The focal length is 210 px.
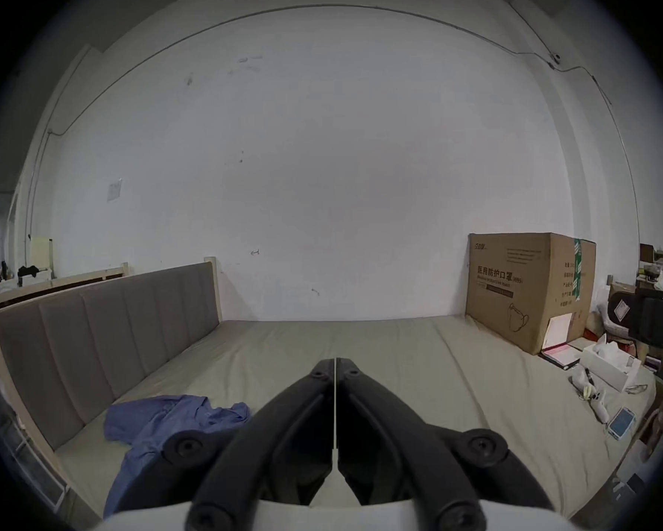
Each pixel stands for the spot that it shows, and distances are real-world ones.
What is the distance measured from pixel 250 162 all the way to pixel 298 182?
12.79 inches

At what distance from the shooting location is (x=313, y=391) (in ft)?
0.254

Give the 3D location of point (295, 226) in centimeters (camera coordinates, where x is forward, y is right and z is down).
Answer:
(111.2, -19.2, -20.7)

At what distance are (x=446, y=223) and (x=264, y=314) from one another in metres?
1.174

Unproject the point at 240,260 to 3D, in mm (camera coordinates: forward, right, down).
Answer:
(1134, -519, -29)

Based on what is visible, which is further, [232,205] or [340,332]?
[232,205]

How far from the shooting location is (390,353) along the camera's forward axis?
74.7cm

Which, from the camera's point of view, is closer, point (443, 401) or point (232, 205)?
point (443, 401)

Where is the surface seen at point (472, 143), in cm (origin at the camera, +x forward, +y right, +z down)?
(102.8, 90.4, -80.4)

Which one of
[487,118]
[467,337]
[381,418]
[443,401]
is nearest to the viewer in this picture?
[381,418]

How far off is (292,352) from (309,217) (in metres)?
0.680

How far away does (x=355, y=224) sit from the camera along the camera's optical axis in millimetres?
1107

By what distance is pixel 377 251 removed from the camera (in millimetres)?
1117

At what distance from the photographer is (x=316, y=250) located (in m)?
1.123

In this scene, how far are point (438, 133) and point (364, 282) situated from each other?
1030 mm

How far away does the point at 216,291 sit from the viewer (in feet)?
3.652

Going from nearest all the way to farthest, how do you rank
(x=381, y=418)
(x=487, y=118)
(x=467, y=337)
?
(x=381, y=418) → (x=467, y=337) → (x=487, y=118)

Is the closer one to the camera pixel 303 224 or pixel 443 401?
pixel 443 401

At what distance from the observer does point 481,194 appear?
3.492 feet

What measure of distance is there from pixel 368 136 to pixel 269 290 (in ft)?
3.406

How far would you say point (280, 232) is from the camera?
3.664 feet

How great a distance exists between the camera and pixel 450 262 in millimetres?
1117

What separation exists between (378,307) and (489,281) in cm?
64.0
